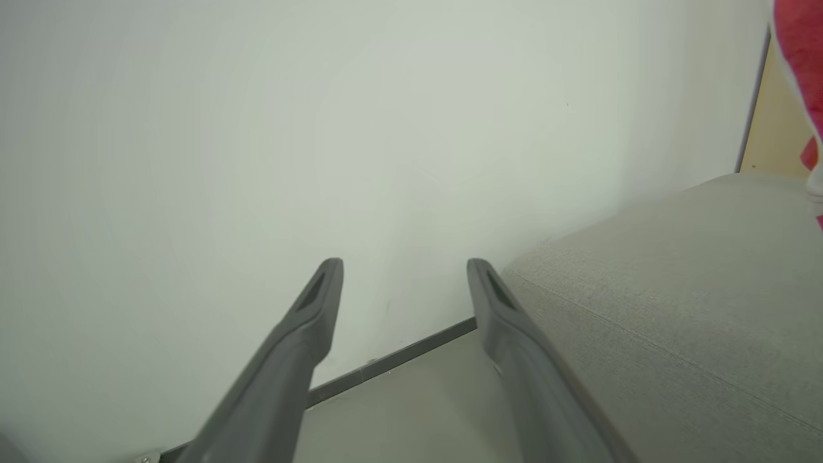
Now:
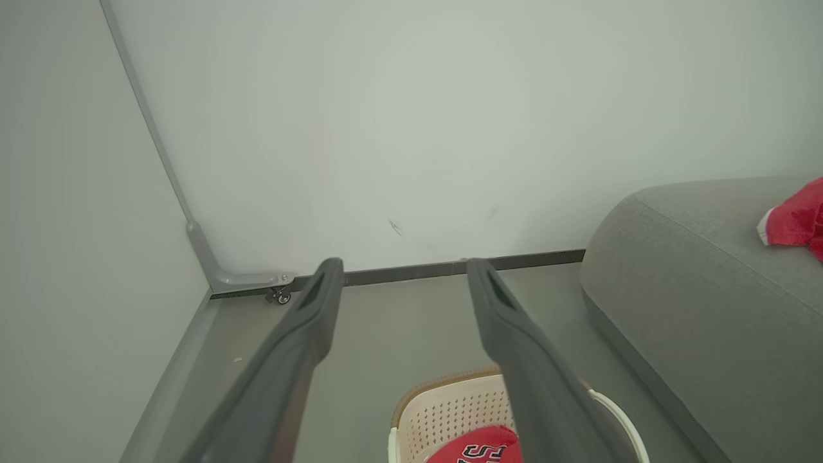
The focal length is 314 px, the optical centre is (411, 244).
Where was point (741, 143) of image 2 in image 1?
[579, 189]
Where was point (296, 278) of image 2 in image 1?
[162, 454]
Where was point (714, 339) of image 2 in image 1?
[624, 412]
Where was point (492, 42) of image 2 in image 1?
[340, 147]
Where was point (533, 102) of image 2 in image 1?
[396, 194]
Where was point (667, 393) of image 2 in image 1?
out of view
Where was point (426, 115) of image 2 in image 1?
[287, 228]
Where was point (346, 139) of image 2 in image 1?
[194, 273]
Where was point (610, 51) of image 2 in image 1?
[452, 138]
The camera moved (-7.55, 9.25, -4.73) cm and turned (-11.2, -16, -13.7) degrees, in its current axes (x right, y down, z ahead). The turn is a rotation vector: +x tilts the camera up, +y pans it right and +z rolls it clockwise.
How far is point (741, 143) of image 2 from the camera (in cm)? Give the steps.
In image 1: (579, 189)
Lens distortion: too large to triangulate
Estimated depth ≈ 81.3 cm
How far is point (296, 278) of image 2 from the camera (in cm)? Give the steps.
In image 1: (162, 454)
Lens distortion: too large to triangulate
Estimated depth ≈ 85.9 cm
